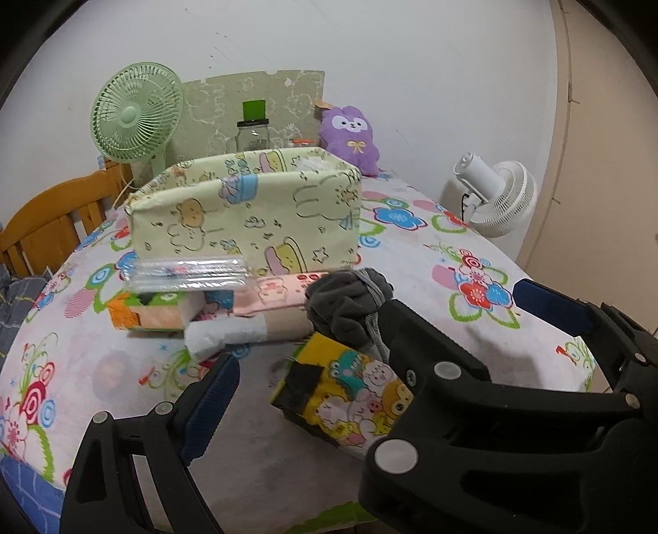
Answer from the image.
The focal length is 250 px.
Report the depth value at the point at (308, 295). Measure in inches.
7.1
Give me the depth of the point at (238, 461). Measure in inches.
4.2
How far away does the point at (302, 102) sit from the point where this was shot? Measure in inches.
21.2
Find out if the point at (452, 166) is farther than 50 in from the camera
Nope.
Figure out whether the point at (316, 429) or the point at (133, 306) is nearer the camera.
point at (316, 429)
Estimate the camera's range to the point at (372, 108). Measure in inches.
23.0
